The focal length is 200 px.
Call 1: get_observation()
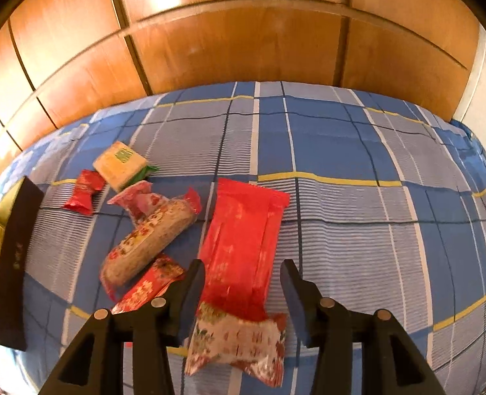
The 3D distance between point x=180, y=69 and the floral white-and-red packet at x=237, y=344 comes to 41.9cm.
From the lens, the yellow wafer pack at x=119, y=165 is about 19.7cm away.
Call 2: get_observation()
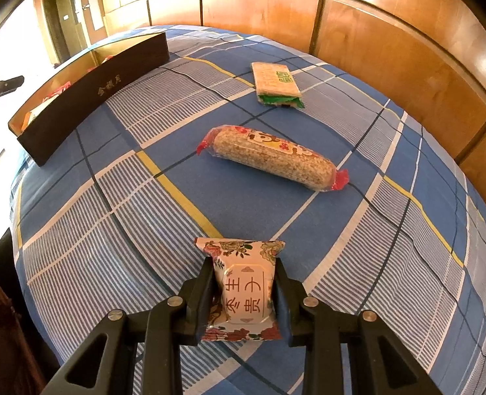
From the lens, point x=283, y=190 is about 14.7cm away.
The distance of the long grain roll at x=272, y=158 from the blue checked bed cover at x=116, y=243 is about 12.4cm.
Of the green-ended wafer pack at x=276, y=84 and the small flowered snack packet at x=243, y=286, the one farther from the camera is the green-ended wafer pack.
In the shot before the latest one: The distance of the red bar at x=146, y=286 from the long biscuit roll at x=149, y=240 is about 3.5cm.
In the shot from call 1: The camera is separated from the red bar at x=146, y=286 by 12.3cm.
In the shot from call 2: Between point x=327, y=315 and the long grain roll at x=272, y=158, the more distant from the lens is the long grain roll at x=272, y=158.
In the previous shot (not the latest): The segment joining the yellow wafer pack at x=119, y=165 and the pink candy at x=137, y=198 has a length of 7.4cm.
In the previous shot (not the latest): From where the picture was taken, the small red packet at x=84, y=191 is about 18.1cm away.
